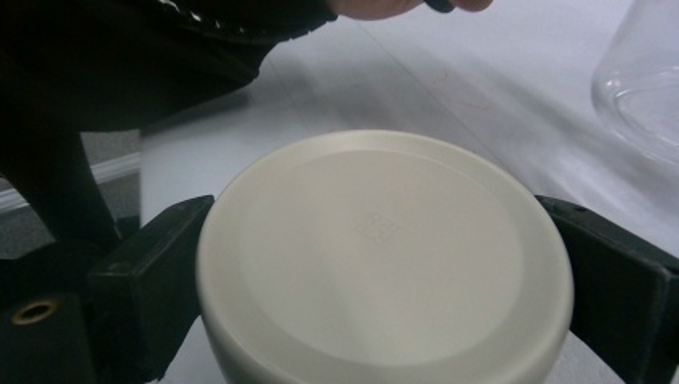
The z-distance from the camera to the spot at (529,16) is thirty-two centimetres.
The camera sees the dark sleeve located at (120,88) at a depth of twenty-one centimetres.
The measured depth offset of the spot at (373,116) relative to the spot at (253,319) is seventeen centimetres.
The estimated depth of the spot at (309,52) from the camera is thirty centimetres.
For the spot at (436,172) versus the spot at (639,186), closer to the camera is the spot at (436,172).
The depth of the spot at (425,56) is twenty-eight centimetres.
